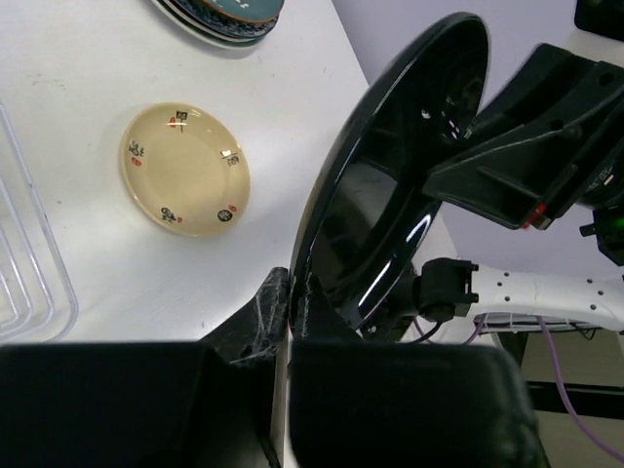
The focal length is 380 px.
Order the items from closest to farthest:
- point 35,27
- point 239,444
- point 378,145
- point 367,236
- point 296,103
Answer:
point 239,444 < point 378,145 < point 367,236 < point 35,27 < point 296,103

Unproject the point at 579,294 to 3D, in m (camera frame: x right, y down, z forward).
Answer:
(0.350, 0.075, 0.495)

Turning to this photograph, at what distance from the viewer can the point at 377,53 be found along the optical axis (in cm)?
76.2

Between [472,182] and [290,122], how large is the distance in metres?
0.395

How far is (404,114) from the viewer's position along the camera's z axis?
0.179 metres

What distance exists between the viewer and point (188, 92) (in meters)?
0.451

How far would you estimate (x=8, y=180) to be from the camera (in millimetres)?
310

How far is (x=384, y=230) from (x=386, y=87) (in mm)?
111

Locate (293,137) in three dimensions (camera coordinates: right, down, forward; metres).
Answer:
(-0.027, -0.148, 0.568)

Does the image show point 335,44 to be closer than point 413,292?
No

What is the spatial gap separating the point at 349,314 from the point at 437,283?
371 mm

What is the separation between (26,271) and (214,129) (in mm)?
242

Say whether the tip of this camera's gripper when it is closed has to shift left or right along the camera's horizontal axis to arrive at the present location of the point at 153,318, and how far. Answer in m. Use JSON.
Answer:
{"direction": "left", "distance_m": 0.148}

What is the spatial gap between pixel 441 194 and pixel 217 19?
1.223ft

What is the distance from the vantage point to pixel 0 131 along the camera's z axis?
0.313 metres

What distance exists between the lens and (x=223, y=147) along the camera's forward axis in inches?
18.12

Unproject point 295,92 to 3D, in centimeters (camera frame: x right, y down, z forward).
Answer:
(-2.5, -22.5, 59.2)

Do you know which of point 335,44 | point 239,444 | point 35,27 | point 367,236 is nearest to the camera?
point 239,444

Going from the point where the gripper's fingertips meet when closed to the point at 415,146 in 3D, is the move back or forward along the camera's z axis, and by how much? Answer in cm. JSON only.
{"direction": "forward", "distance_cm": 5.3}

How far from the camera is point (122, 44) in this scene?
0.403 m

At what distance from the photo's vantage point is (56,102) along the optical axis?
346 mm

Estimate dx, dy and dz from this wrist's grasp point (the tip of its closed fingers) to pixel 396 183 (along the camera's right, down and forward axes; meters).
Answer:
(0.052, -0.046, 0.060)

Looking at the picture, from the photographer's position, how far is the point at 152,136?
1.322 ft

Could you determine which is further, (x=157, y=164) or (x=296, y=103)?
(x=296, y=103)

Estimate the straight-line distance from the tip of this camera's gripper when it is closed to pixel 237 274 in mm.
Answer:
314

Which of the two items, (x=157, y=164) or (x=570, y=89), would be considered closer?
(x=570, y=89)

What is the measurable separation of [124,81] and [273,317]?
39.9 centimetres
